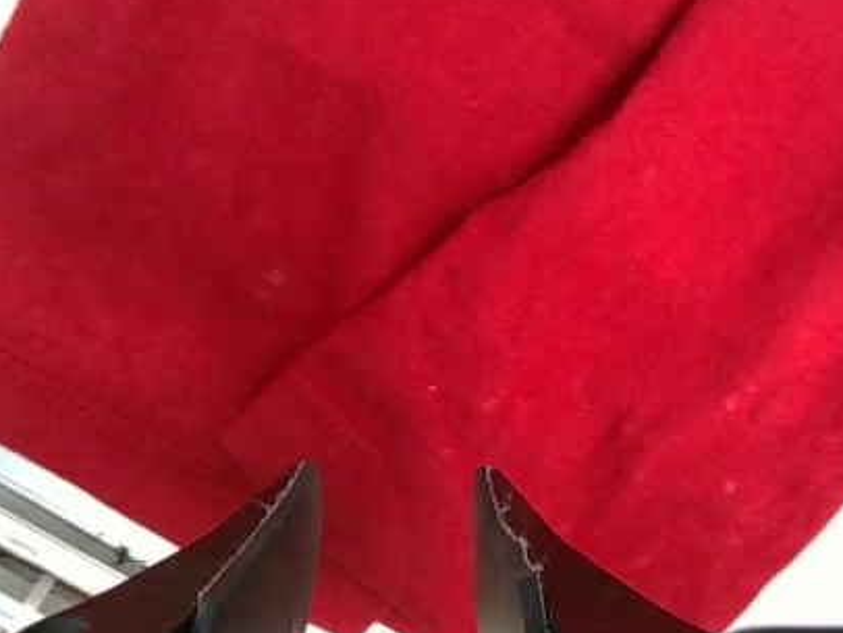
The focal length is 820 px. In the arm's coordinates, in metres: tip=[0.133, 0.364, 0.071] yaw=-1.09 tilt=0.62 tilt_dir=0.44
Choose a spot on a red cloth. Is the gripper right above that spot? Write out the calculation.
Red cloth: pixel (632, 200)
Where the gripper would land: (397, 421)
Gap right in the image: about 0.053 m
Gap up in the image: about 0.050 m
Image right, in the arm's axes = (cos(yaw), sin(yaw)) = (cos(-1.09), sin(-1.09)) = (0.462, -0.887)
Image up, in the arm's axes = (-sin(yaw), cos(yaw)) = (0.887, 0.462)
Move = gap right * image right + gap up * image up = 0.053 * (0.462, -0.887) + 0.050 * (0.887, 0.462) = (0.069, -0.024) m
Goal = tip + move = (0.133, 0.364) + (0.069, -0.024) = (0.202, 0.340) m
Length of the move = sqrt(0.069^2 + (-0.024)^2) = 0.073 m
Lined up (within 0.02 m)? 0.073 >= 0.02, so no
